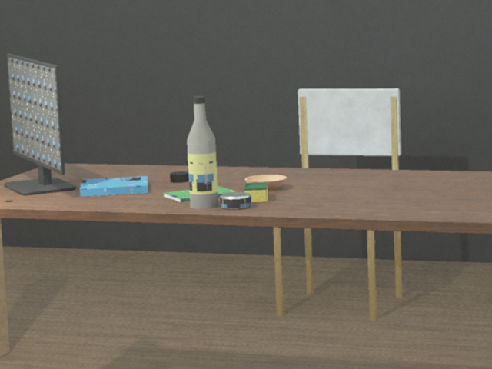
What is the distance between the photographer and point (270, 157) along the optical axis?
7793mm

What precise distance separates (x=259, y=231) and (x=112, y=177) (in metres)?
2.842

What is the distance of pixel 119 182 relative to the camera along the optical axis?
4.991 metres

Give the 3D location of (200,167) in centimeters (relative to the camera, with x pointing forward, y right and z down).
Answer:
(462.2, -12.3, -4.5)

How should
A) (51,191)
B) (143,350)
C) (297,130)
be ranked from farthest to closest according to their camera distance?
(297,130)
(143,350)
(51,191)

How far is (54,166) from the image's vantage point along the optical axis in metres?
4.915

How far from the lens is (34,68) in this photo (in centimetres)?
499.7

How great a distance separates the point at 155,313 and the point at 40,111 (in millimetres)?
2032

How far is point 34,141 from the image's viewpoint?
507.7cm

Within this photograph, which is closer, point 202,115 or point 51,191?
point 202,115

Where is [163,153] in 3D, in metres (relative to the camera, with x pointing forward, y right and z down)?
(7.974, -0.384, -0.145)

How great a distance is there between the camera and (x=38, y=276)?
764.8cm

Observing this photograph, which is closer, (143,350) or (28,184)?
(28,184)

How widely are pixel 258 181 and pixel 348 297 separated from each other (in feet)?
6.987

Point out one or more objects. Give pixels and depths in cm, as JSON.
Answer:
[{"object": "bottle", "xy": [202, 161], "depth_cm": 461.8}, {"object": "bowl", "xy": [268, 178], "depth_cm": 495.7}]

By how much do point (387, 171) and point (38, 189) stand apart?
1.038m

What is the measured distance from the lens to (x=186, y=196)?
478.9 centimetres

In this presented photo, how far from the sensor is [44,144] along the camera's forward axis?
4.984 m
